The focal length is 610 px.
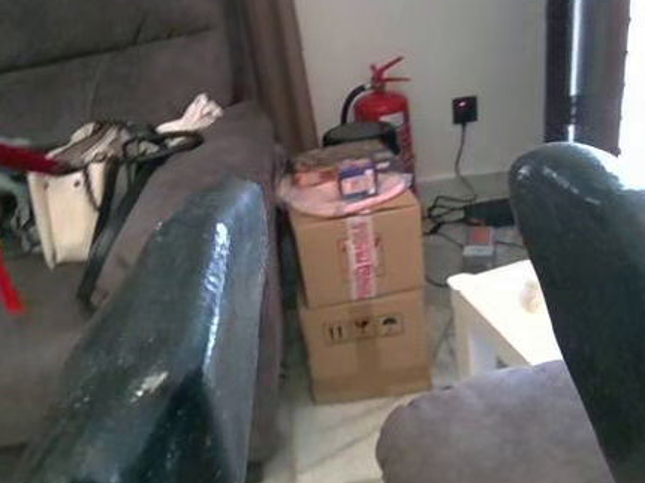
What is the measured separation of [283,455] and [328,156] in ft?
1.872

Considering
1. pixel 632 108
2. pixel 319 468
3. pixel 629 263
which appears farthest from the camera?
pixel 319 468

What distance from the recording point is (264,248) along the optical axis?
9.2 cm

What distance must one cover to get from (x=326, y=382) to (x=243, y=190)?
111.4cm

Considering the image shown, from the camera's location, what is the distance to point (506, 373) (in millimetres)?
469

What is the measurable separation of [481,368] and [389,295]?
212mm

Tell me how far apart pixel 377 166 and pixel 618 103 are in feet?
1.328

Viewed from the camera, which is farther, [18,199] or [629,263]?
[18,199]

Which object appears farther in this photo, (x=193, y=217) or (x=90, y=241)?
(x=90, y=241)

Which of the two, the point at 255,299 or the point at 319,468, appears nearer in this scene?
the point at 255,299

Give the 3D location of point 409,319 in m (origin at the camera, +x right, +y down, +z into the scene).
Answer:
(0.162, 0.145, 1.118)

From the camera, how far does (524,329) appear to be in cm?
81.5

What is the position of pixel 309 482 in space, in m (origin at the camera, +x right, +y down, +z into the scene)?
(-0.022, 0.414, 1.051)

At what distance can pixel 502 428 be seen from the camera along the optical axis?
41.7cm

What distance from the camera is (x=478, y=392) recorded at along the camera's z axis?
452 millimetres

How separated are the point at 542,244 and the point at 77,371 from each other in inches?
2.60

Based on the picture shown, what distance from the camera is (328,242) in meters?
1.041

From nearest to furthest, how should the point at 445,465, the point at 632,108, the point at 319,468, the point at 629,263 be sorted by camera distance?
1. the point at 629,263
2. the point at 445,465
3. the point at 632,108
4. the point at 319,468

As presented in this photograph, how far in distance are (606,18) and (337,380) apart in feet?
2.557

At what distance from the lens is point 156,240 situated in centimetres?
7.4

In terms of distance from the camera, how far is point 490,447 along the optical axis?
1.332 feet

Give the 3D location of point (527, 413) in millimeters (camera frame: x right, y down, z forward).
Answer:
(143, 120, 422)

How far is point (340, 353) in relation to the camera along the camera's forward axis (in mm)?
1138
